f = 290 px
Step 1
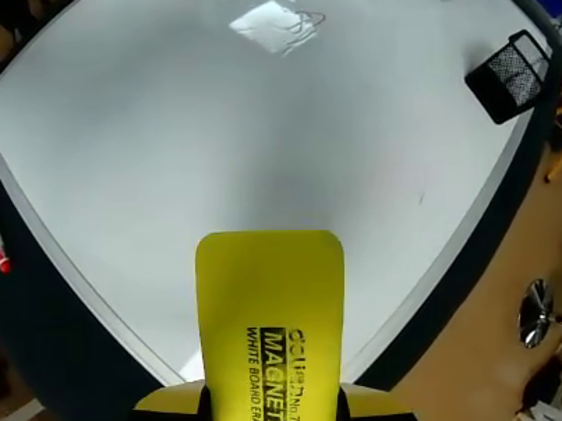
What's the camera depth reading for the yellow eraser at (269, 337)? approx. 8.1 centimeters
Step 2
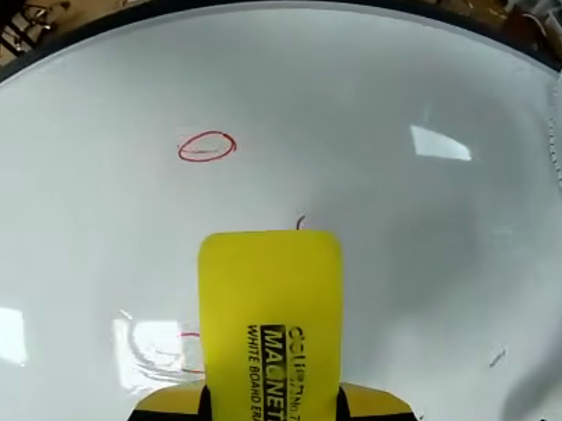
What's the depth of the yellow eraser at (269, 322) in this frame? approx. 8.4 centimeters
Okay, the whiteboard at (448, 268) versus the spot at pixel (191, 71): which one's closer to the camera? the whiteboard at (448, 268)
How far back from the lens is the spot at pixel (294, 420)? approx. 7.7 centimeters
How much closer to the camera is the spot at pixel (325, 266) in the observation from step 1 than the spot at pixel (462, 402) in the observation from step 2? 7.4 centimeters
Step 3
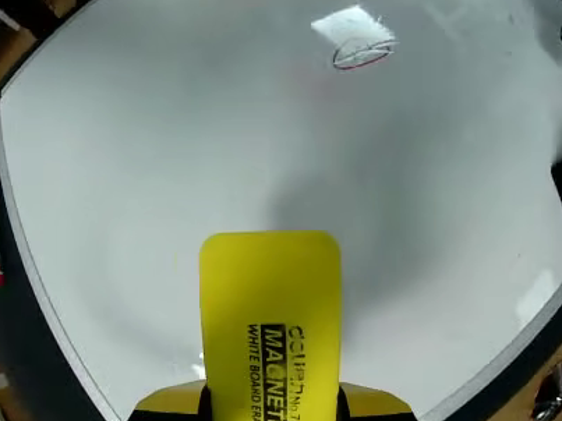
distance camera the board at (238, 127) approx. 20.4 centimeters
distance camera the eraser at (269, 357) approx. 8.1 centimeters
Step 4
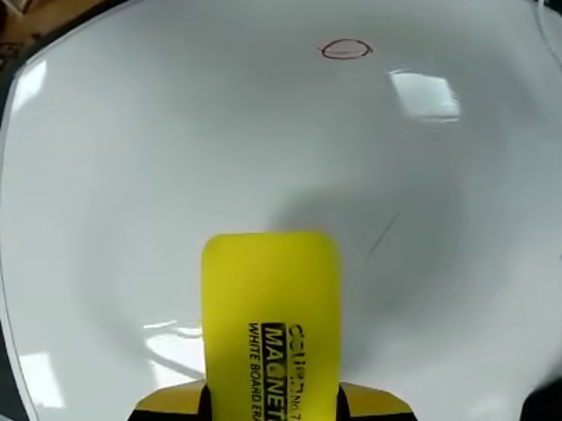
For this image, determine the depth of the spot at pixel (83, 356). approx. 16.5 centimeters
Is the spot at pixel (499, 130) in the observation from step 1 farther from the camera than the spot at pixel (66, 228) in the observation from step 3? yes
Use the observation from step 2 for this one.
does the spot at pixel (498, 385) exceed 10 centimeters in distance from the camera yes
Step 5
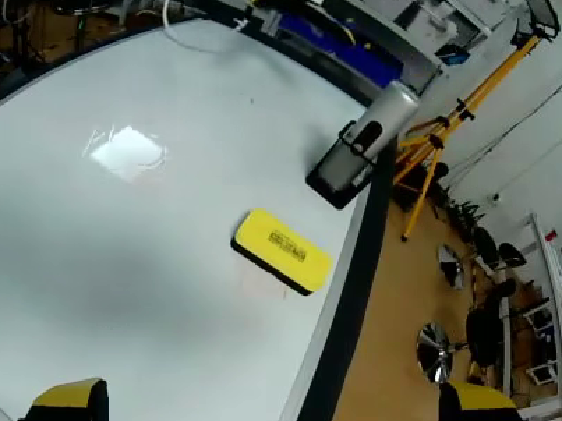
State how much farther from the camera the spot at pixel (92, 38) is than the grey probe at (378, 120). approx. 110.9 centimeters
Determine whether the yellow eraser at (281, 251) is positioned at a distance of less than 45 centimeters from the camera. yes
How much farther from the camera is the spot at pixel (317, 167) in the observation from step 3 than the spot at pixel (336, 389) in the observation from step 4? 11.4 centimeters
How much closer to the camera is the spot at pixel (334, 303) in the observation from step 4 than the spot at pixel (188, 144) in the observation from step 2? 11.3 centimeters
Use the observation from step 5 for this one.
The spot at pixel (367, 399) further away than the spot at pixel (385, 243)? no
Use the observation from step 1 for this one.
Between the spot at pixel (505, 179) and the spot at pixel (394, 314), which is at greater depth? the spot at pixel (505, 179)
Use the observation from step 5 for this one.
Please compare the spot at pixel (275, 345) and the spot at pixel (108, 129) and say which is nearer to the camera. the spot at pixel (275, 345)
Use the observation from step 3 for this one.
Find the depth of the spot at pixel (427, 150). approx. 19.3 centimeters
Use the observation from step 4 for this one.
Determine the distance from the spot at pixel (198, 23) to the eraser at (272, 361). approx. 27.1 centimeters
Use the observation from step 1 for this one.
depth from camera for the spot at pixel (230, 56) approx. 26.2 centimeters
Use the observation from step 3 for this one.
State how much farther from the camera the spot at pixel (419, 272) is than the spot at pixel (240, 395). approx. 10.2 centimeters
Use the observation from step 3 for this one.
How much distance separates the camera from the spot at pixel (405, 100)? approx. 20.0 centimeters
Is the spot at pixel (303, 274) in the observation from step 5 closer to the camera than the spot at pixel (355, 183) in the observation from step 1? no
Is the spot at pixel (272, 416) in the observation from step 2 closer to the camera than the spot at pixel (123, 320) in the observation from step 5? yes
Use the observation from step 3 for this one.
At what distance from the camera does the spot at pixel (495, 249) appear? approx. 17.8 centimeters
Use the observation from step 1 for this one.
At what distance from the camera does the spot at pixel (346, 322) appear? approx. 23.0 centimeters
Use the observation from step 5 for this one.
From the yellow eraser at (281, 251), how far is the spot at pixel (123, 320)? approx. 17.6 centimeters
